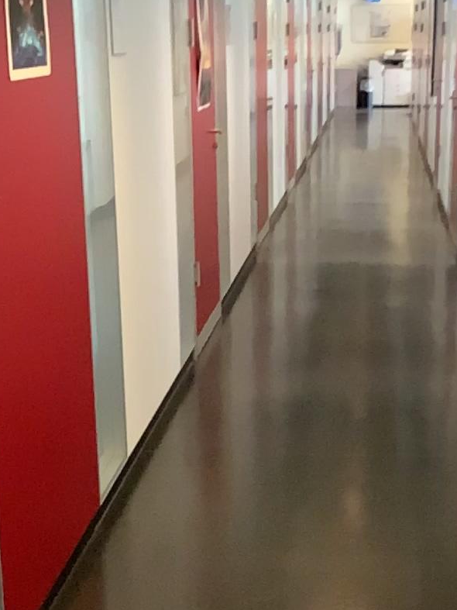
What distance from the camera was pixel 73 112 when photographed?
11.8ft

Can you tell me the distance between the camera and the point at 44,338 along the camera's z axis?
3.40 metres

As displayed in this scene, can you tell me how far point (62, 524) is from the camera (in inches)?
142

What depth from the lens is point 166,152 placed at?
5.01m

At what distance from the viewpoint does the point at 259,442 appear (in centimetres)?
479

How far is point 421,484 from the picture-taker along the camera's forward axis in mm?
4347
